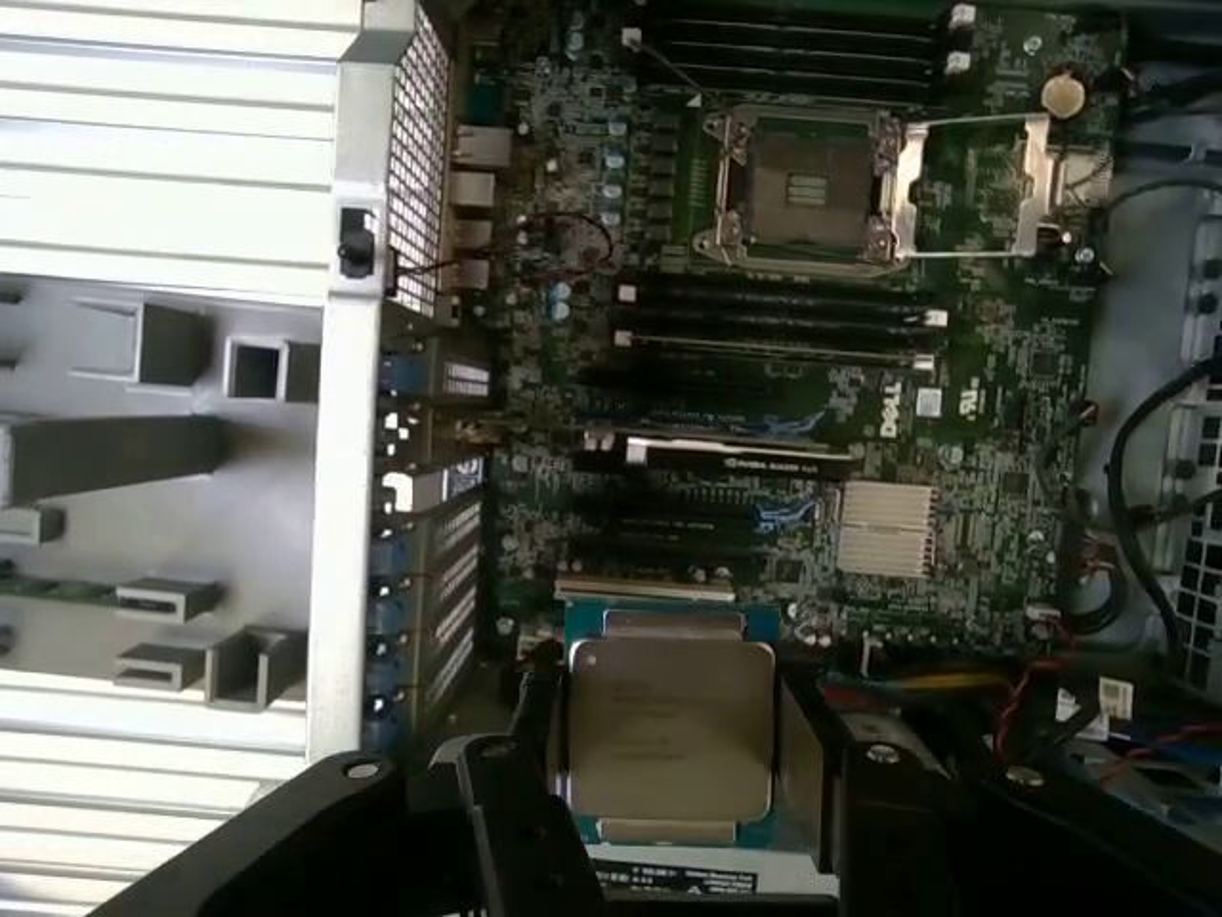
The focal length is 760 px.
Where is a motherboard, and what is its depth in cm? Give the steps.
Location: (783, 297)
Endpoints: (484, 327), (1091, 327)
Size in pixels = 1091 - 484 = 607 px
True size ~ 29.4 cm
Distance = focal length * true size / size in pixels = 760 * 29.4 / 607 = 36.8 cm
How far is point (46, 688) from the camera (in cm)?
40.8
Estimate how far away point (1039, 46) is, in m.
0.349
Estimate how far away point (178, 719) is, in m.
0.409
